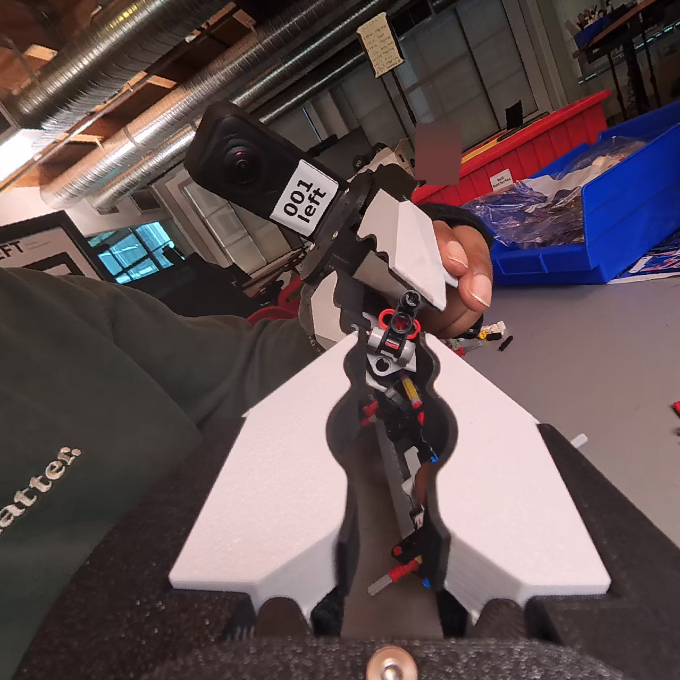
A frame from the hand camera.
I need to know which of pixel <469, 411> and pixel <97, 631> is farther from the camera. -> Pixel <469, 411>
I need to know which of pixel <588, 531> and pixel <108, 33> is farther from the camera. -> Pixel <108, 33>
I need to know which of pixel <164, 44> and pixel <647, 262> is farther from the camera. -> Pixel <164, 44>
How far is pixel <144, 45> from me, looking through this camera? -> Roughly 368.7 centimetres
how far apart pixel <647, 262> and pixel <97, 631> -> Roughly 49.9 centimetres
